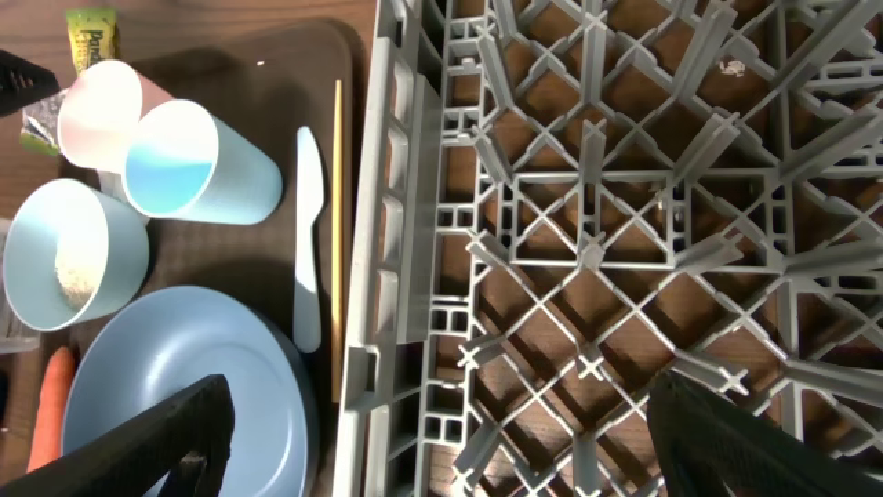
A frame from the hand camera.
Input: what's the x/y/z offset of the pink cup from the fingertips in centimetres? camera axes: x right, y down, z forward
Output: (-23.2, -14.3, 22.5)
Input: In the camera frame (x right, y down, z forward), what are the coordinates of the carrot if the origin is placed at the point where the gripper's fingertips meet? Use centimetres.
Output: (-31.9, 6.8, 28.0)
